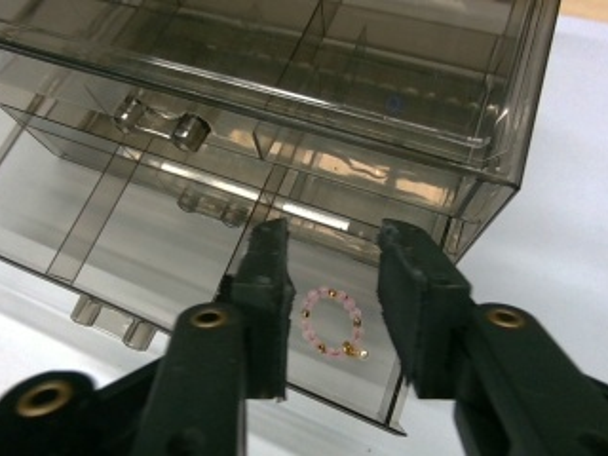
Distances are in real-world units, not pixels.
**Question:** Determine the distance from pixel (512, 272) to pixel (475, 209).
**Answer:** 3.8 inches

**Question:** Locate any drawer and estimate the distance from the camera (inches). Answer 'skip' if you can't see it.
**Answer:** (40, 200), 9.5 inches

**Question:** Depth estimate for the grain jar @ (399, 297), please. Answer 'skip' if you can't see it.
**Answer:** skip

